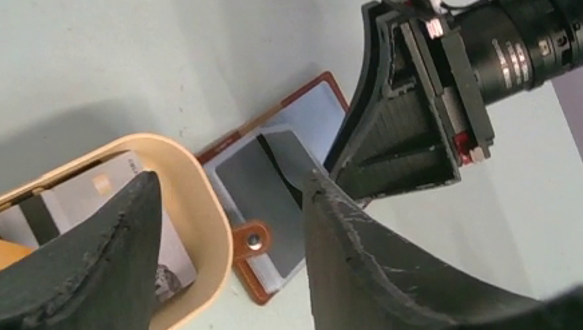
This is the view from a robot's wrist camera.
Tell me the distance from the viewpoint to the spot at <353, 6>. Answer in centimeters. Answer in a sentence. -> Measured from the camera, the spot at <353, 6> is 49.9 cm away.
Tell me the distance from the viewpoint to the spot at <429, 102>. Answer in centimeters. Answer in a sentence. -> Measured from the camera, the spot at <429, 102> is 31.5 cm away.
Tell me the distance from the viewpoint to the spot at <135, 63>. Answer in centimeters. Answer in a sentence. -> Measured from the camera, the spot at <135, 63> is 35.9 cm away.
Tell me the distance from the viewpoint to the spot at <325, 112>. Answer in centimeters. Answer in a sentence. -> Measured from the camera, the spot at <325, 112> is 45.0 cm away.
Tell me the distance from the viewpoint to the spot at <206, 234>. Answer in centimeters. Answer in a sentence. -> Measured from the camera, the spot at <206, 234> is 33.7 cm away.
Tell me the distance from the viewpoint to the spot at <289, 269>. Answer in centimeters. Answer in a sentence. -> Measured from the camera, the spot at <289, 269> is 39.9 cm away.
